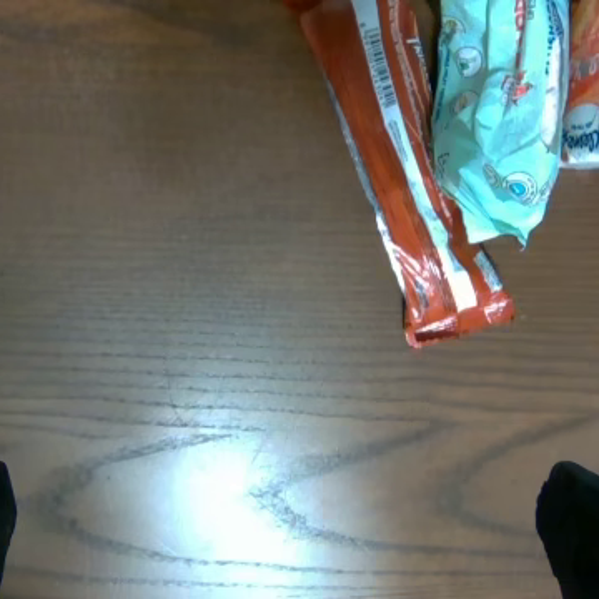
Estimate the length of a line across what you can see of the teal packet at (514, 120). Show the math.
Actual size ≈ 4.8 cm
Opposite edges: (434, 114), (560, 124)
Size in pixels = sqrt((560 - 434)^2 + (124 - 114)^2) = 126 px
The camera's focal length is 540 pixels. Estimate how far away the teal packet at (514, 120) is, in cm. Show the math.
Distance = focal length * actual size / size in pixels = 540 * 4.8 / 126 = 20.6 cm
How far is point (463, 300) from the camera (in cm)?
24.5
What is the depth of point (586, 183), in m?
0.27
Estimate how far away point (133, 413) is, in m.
0.26
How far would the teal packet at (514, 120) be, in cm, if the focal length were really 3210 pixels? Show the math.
Distance = focal length * actual size / size in pixels = 3210 * 4.8 / 126 = 122.3 cm
